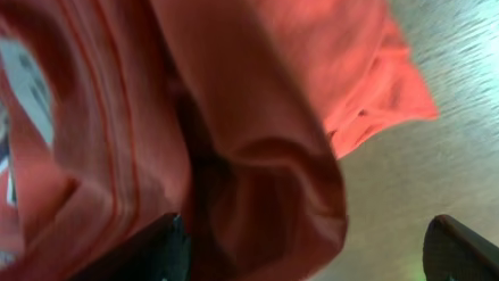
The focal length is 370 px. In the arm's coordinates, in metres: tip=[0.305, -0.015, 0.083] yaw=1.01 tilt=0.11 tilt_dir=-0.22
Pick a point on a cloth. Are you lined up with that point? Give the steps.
Cloth: pixel (176, 55)
Where the gripper would land: (300, 138)
Error right in the image ≈ -0.048 m
Error up in the image ≈ 0.029 m
Image right, in the arm's axes = (cos(yaw), sin(yaw)) = (cos(1.01), sin(1.01)) = (0.532, 0.847)
Image up, in the arm's axes = (-sin(yaw), cos(yaw)) = (-0.847, 0.532)
Move = error right × image right + error up × image up = -0.048 × (0.532, 0.847) + 0.029 × (-0.847, 0.532) = (-0.050, -0.025) m
Goal = tip + move = (0.305, -0.015) + (-0.050, -0.025) = (0.255, -0.040) m
Length of the move = √((-0.050)² + (-0.025)²) = 0.056 m
Lined up (within 0.02 m)? 0.056 ≥ 0.02, so no
